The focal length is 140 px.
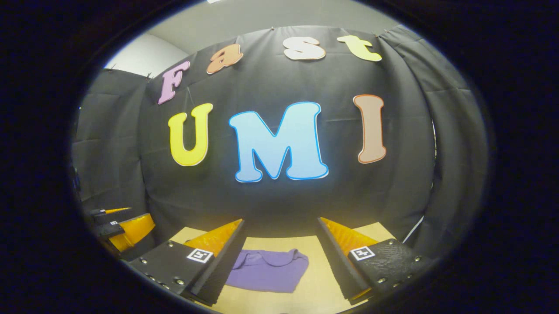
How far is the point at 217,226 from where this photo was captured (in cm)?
64.6

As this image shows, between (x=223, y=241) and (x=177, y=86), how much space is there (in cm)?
97.0

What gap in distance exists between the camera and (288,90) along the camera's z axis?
20.36 inches

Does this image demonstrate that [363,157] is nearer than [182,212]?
Yes

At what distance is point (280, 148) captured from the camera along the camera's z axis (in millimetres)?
536

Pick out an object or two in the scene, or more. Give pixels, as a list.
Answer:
- purple garment (267, 270)
- wooden table (319, 279)

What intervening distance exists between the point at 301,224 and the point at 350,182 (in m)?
0.311

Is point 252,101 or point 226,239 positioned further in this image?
point 252,101

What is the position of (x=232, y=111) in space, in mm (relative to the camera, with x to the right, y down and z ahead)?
(-212, -244, 556)

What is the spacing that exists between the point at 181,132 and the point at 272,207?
64.3cm

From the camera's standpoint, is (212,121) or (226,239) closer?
(226,239)

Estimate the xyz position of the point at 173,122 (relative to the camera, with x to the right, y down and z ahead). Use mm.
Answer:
(-615, -250, 600)

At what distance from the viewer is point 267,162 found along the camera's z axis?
1.805ft

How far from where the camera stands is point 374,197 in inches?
21.61

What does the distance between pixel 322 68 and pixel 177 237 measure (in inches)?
53.16

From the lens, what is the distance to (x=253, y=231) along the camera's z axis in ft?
2.024

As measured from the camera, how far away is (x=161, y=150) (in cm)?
63.1

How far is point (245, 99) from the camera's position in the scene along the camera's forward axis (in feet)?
1.785
